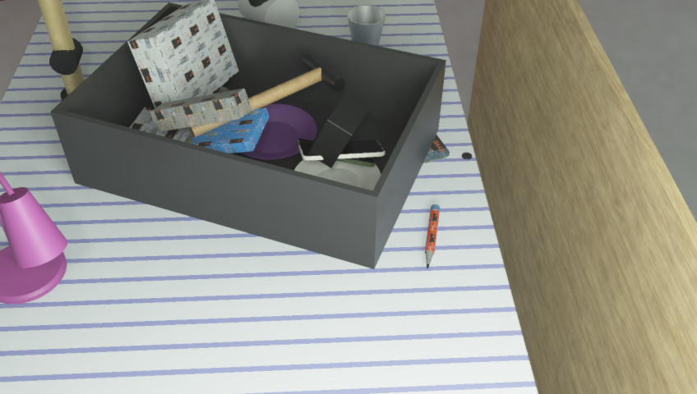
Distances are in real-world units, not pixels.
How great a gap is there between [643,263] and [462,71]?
2.254m

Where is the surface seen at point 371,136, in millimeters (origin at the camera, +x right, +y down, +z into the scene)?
(46, -122, 1512)

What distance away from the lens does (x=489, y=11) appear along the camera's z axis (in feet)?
7.031

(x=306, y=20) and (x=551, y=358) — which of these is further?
(x=306, y=20)

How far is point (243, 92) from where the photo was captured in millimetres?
1279

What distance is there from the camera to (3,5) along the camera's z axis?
146.69 inches

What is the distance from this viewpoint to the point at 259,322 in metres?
1.184

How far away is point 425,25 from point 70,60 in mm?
827

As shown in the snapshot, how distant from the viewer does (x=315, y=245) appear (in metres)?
1.278

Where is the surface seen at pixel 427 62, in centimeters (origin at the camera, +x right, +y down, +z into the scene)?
(15.1, -25.5, 141.9)

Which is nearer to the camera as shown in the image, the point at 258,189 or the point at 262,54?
the point at 258,189

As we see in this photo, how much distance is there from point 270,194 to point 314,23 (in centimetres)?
73.2

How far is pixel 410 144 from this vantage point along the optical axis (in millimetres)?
1289

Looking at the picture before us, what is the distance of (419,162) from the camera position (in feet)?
4.660

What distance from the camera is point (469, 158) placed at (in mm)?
1467

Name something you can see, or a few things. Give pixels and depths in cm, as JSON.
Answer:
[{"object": "cup", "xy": [366, 18], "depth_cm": 176.0}, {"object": "marker", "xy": [431, 233], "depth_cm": 130.1}]

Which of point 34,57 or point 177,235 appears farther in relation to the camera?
point 34,57

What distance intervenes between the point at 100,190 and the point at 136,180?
0.106m
